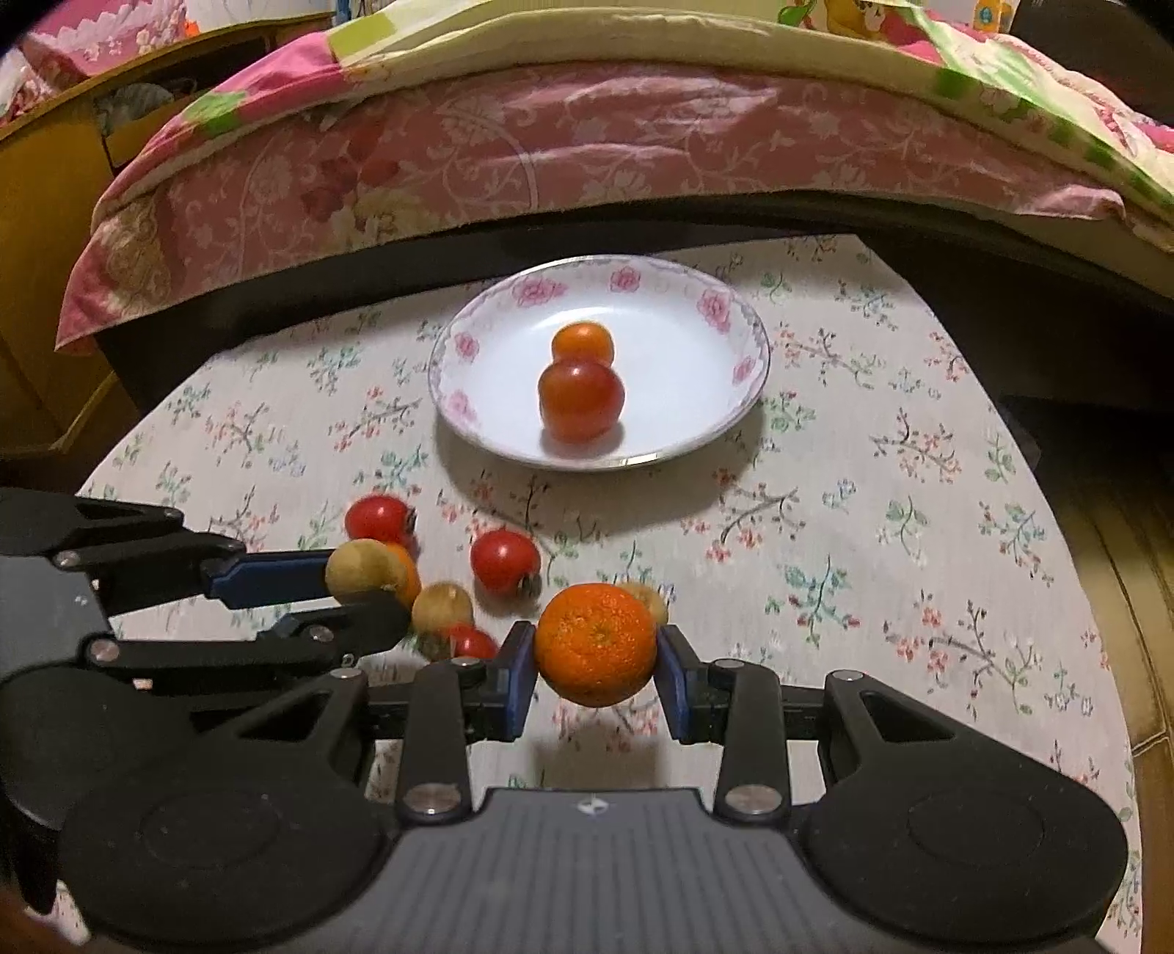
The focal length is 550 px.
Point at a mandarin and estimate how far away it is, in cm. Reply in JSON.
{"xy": [594, 643], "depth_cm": 12.8}
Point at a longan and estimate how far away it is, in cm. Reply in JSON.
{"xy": [359, 569], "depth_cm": 16.8}
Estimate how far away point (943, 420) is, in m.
0.270
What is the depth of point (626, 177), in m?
0.315
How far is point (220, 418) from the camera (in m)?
0.324
